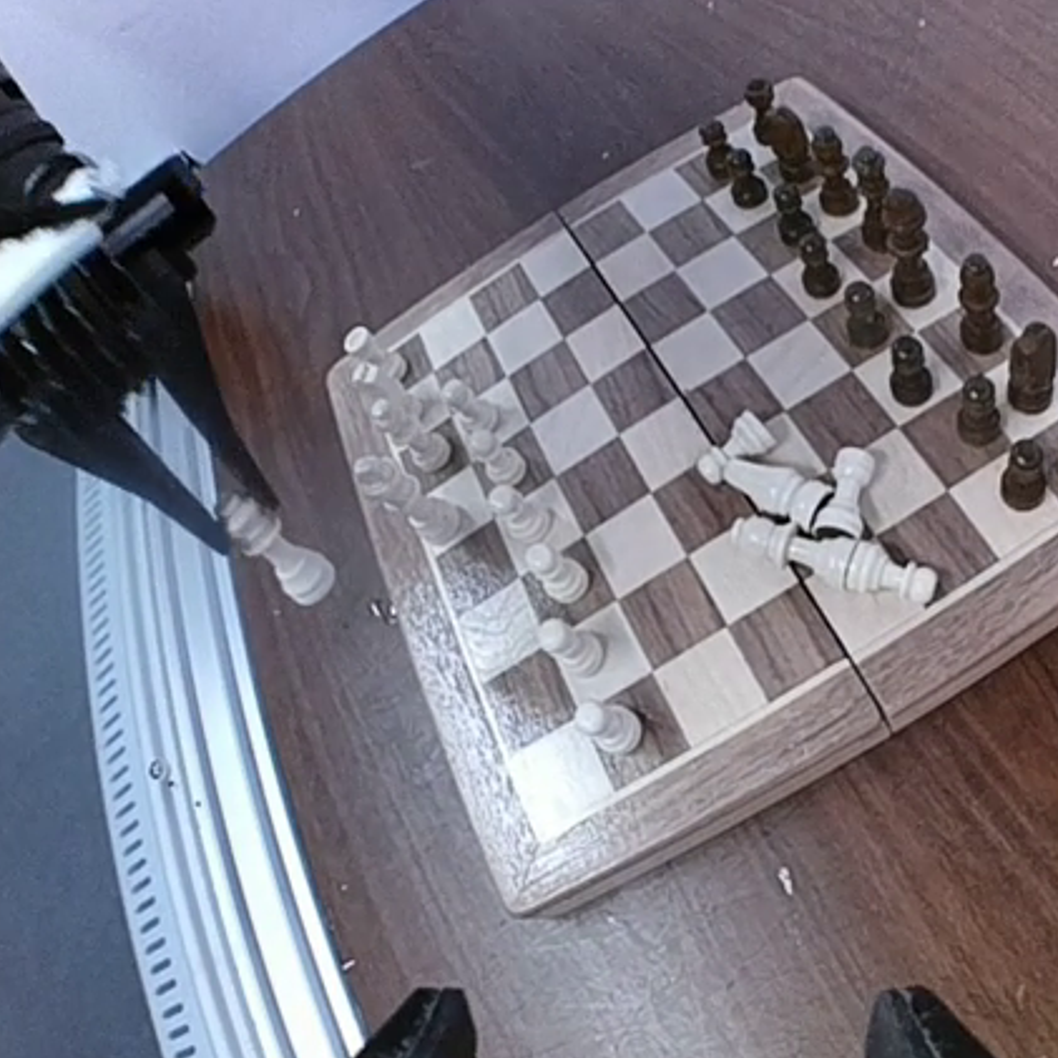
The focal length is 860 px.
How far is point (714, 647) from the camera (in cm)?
28.3
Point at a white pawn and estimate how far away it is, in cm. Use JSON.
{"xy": [579, 652], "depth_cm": 29.3}
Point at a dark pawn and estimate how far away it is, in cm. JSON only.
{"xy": [1031, 380], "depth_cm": 25.8}
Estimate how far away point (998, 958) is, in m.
0.240
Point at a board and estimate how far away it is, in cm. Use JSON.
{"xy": [647, 317], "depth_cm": 34.5}
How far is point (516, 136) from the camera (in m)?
0.470
